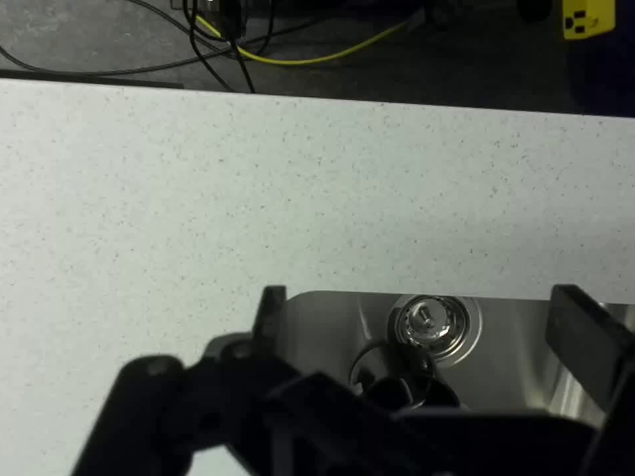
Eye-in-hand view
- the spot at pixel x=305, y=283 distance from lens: 398 mm
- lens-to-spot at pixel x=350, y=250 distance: 391 mm
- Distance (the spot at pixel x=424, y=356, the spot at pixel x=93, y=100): 439 mm
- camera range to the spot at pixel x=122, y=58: 1225 mm
